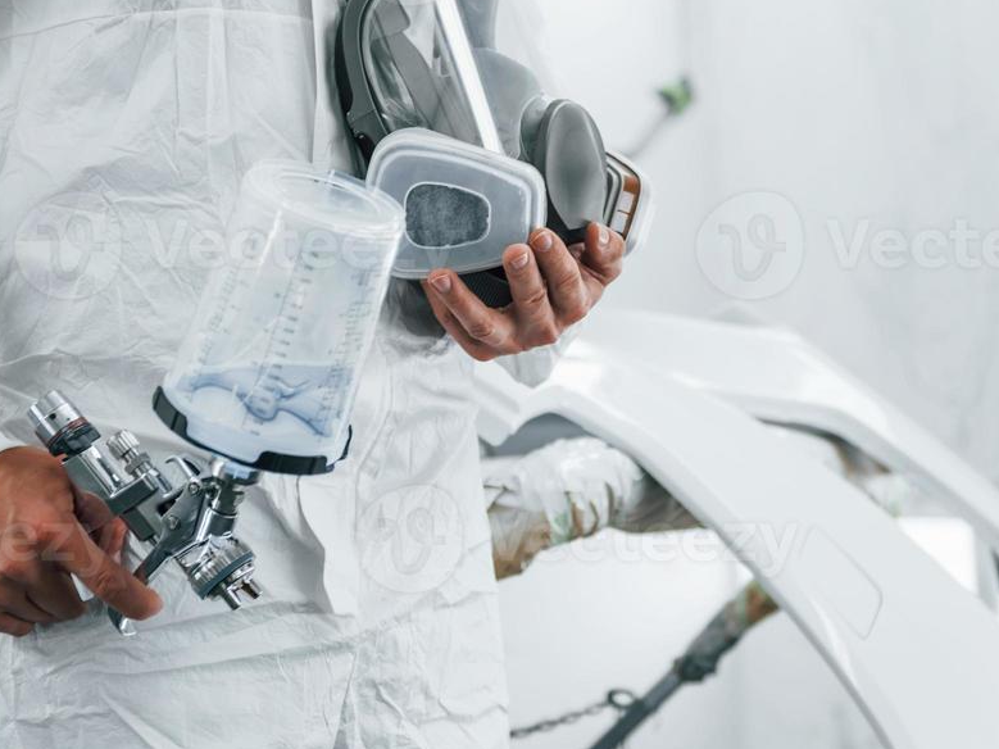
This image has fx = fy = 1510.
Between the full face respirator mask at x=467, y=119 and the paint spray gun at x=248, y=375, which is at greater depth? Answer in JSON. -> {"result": "full face respirator mask"}
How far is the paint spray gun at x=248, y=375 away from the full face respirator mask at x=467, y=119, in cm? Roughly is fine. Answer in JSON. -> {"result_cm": 24}
